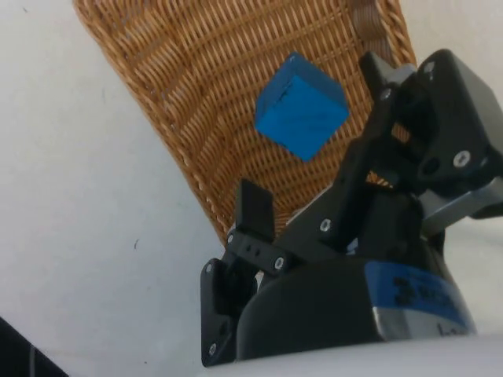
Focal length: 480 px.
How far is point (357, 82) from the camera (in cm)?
38.2
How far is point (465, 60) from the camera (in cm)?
37.6
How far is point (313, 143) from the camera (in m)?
0.352
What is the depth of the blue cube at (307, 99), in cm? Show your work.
Physical span ≈ 6.4 cm
Opposite edges: (276, 143), (326, 74)
Span in the image = √((326 - 276)² + (143 - 74)²) = 85 px
Depth = focal length · physical span / span in the image = 480 · 6.4 / 85 = 36.1 cm
